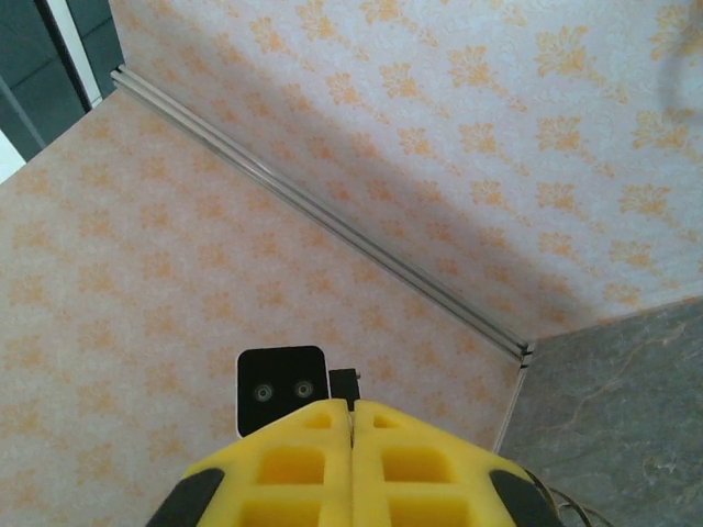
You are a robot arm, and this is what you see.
**Need depth of the point at <33, 406> from the camera. I need it in inches.**
24.3 in

**How far does the point at <45, 192> sit from the point at <126, 302> (inches)?**
9.3 in

**From the camera's point of view, is the point at <45, 192> more than 20 in away? True or false?**
true

**How far into the scene is the point at <54, 94>, counting from the camera (inches)?**
105.3 in

**between the point at <426, 190> and the point at <355, 18> which is further from camera**
the point at <426, 190>

**Check which of the point at <126, 302> and the point at <103, 86> is farther from the camera.**
the point at <103, 86>

**For the log: distance between the point at <426, 190> and the point at <103, 86> (inches)?**
107.6 in

**The point at <33, 406> is how far from the point at <54, 94> (inches)?**
110.2 in

